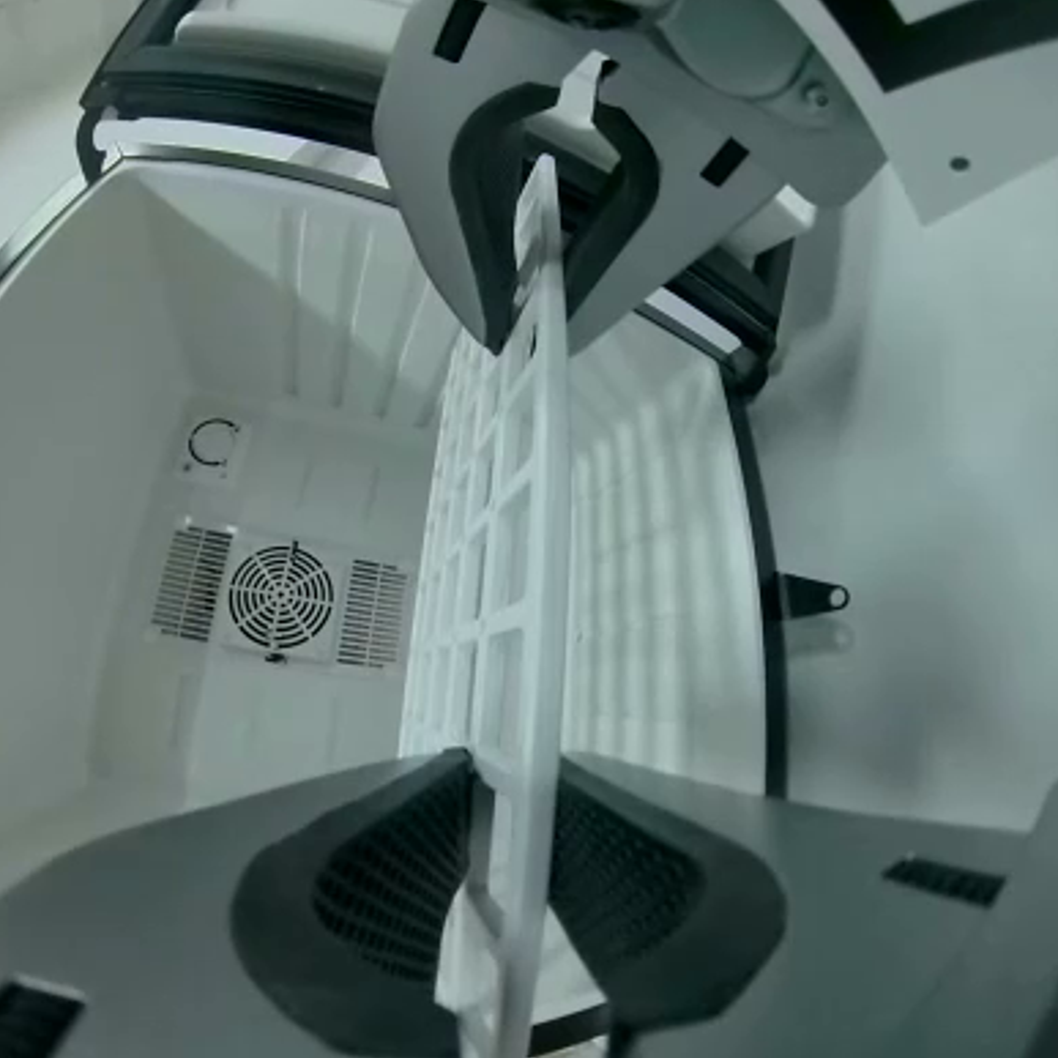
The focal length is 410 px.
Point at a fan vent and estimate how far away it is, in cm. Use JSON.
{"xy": [370, 632], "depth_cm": 32.8}
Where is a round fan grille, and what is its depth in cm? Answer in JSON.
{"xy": [280, 589], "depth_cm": 30.5}
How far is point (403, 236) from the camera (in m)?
0.196
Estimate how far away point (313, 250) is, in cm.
20.3
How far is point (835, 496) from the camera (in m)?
0.224
